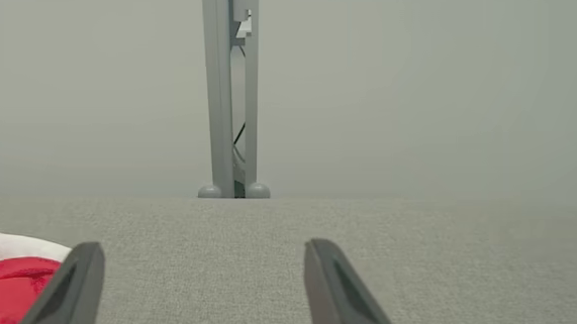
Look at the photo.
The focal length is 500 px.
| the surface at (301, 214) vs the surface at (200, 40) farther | surface at (200, 40) |
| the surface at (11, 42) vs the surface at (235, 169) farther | surface at (235, 169) |
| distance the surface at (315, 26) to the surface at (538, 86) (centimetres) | 31.7 |
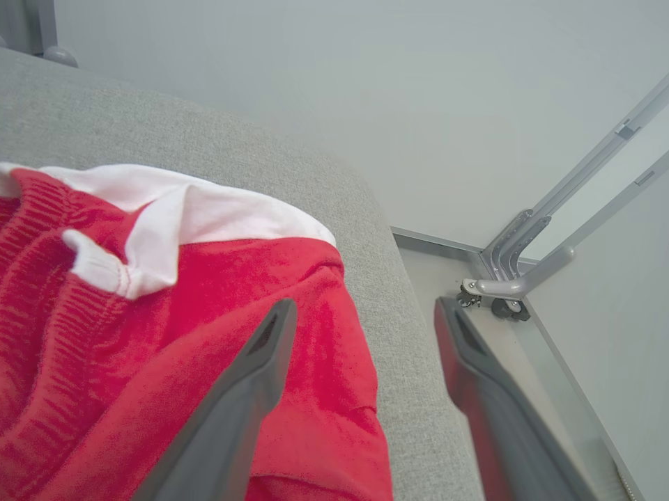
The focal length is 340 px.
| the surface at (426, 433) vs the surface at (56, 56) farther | surface at (56, 56) |
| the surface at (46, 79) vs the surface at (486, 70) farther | surface at (486, 70) |
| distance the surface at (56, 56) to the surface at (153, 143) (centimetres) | 41.5 |
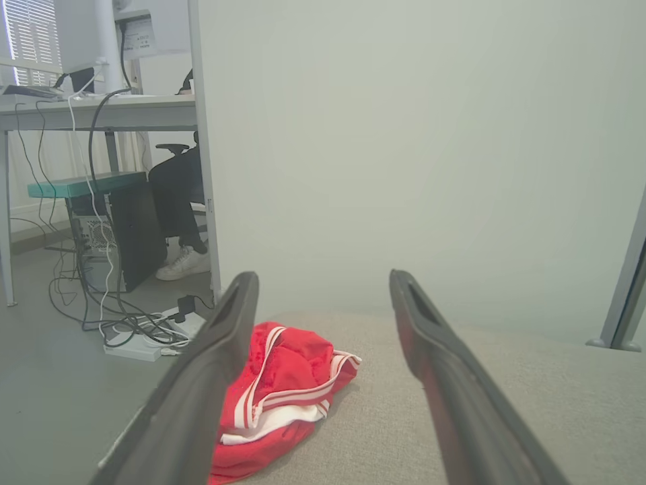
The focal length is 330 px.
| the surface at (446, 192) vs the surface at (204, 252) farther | surface at (204, 252) |
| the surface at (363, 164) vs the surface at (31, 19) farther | surface at (31, 19) |
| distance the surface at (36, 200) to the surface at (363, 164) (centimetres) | 256.6 |
